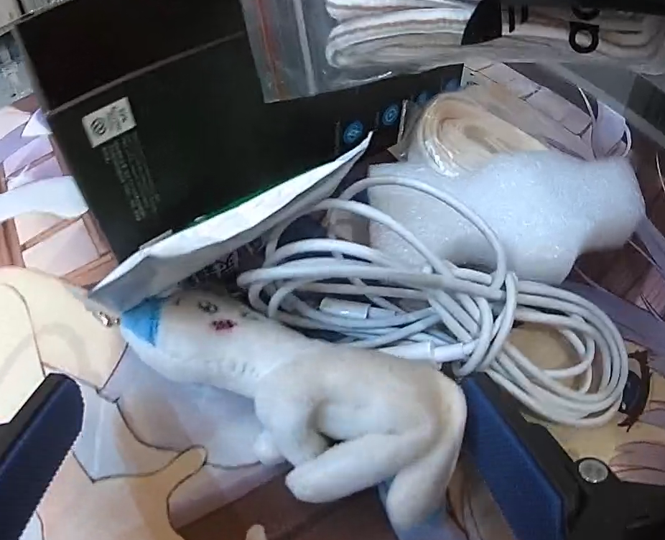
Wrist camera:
(1) What's the 3D distance the surface at (419, 109) to the white plush toy near (308, 389)?
Solution: 5.2 inches
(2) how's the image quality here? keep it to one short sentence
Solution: it's a bit soft and grainy, but the main objects are easy to make out.
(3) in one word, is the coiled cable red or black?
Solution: white
(4) The white plush toy near (308, 389) and the surface at (419, 109): which is further from the camera?
Solution: the surface at (419, 109)
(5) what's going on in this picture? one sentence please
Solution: a gripper is over a cluttered surface with a cartoon print, where a white plush toy lies next to a coiled white cable, a flat white pouch, some white foam and a dark box.
